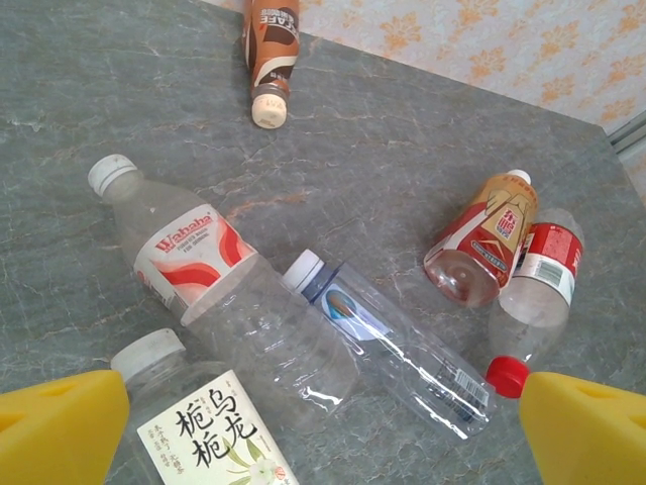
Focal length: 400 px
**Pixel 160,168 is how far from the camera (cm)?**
Pixel 160,168 sits about 32.8 cm away.

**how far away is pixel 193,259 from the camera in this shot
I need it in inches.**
It's roughly 9.5 in from the lens.

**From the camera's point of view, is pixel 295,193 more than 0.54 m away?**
No.

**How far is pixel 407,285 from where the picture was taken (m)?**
It's about 0.373 m away.

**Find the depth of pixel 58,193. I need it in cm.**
Estimated at 28.7 cm.

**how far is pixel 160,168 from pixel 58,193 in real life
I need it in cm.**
Looks like 7.7 cm.

